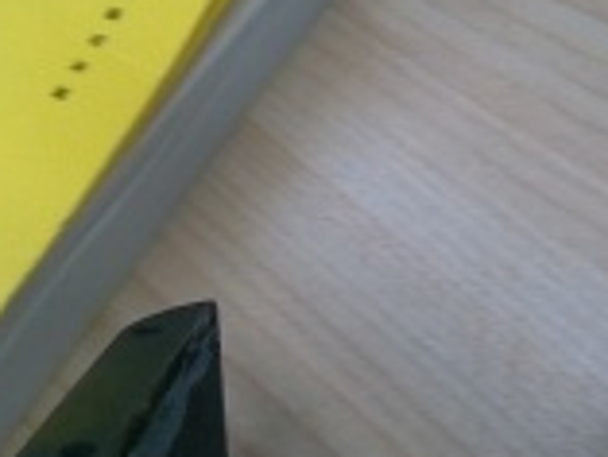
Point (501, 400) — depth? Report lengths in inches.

The distance between the lens and point (501, 400) is 4.3 inches.

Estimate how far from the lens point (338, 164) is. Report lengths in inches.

The scene depth at point (338, 164) is 5.2 inches.

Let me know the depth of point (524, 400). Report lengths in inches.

From the lens, point (524, 400) is about 4.3 inches away.

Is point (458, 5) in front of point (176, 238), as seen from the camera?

no

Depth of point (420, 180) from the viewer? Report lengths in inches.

The camera sees point (420, 180) at a depth of 5.1 inches.

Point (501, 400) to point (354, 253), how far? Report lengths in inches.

From point (501, 400) to point (354, 253) it is 1.2 inches.

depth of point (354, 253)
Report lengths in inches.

Point (354, 253) has a depth from the camera of 4.8 inches.

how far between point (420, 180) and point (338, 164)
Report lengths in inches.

As the crow flies, point (420, 180) to point (338, 164) is 0.5 inches.

